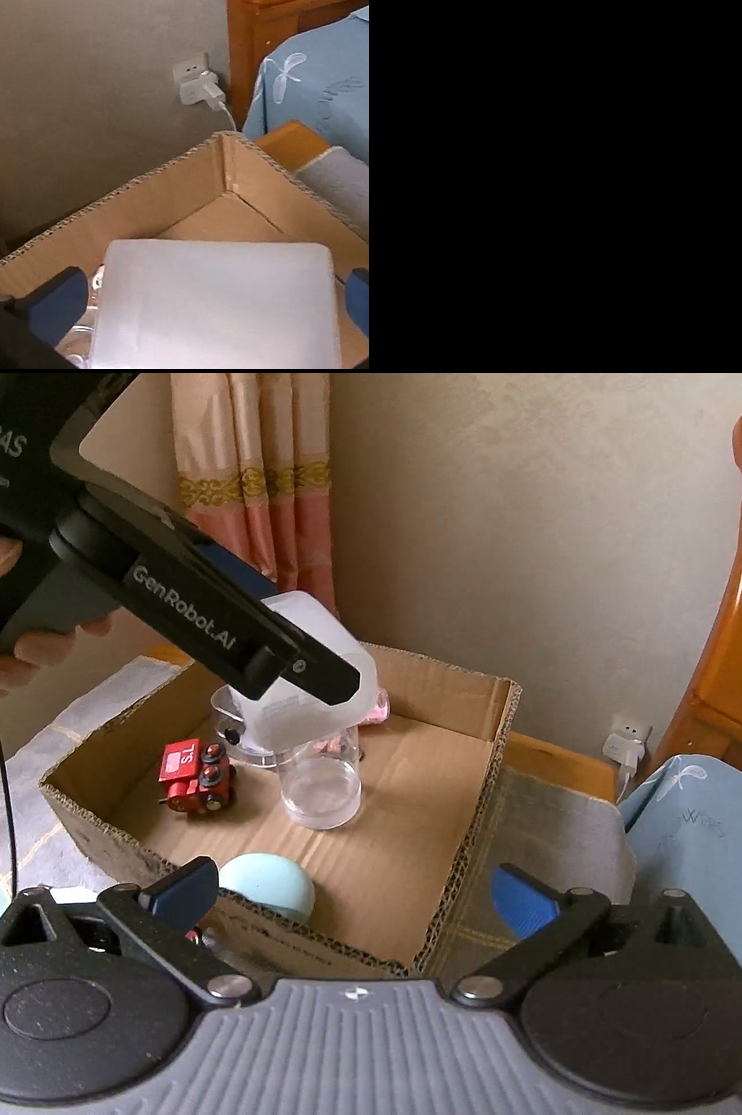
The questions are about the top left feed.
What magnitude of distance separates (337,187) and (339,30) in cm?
48.3

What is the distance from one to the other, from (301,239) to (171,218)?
0.327 ft

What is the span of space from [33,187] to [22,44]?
1.067 feet

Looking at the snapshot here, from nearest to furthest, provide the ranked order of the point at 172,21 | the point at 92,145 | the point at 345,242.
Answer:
1. the point at 345,242
2. the point at 172,21
3. the point at 92,145

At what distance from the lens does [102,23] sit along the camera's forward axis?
0.753 m

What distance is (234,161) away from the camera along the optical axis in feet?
1.075

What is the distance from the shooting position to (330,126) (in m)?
0.625

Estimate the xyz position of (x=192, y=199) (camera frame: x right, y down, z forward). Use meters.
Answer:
(0.006, 0.012, 0.334)

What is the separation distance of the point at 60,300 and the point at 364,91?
0.604 m

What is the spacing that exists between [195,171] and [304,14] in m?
0.528

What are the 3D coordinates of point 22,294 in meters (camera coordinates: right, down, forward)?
(-0.113, 0.076, 0.276)

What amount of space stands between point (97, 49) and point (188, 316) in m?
0.741

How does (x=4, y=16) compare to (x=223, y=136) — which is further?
(x=4, y=16)

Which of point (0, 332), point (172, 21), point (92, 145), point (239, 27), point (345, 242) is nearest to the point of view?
point (0, 332)

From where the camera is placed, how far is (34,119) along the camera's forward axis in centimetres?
80.5

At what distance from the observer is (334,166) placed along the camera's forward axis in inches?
14.88

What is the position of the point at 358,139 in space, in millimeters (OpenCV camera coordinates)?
(247, -63, 575)

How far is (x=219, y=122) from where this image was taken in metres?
1.025

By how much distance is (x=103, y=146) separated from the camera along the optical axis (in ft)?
3.052

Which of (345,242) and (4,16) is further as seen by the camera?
(4,16)

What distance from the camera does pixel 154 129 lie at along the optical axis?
0.969 meters

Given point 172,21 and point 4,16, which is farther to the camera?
point 172,21

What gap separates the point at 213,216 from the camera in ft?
1.122
